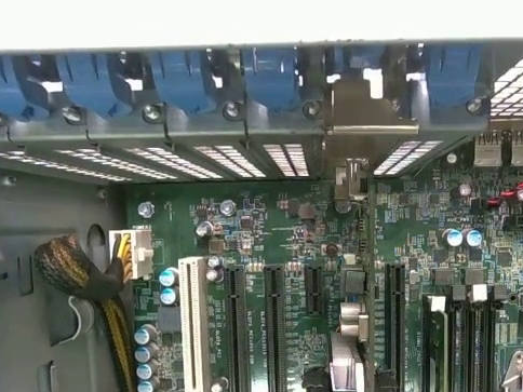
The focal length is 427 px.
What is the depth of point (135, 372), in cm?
21.9
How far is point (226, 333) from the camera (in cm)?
22.0
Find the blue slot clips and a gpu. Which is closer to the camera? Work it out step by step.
Blue slot clips: pixel (268, 78), depth ≈ 9.4 cm
Gpu: pixel (348, 384), depth ≈ 13.1 cm
Compare the depths: 9.4 < 13.1
Closer to the camera: blue slot clips
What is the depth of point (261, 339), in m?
0.22
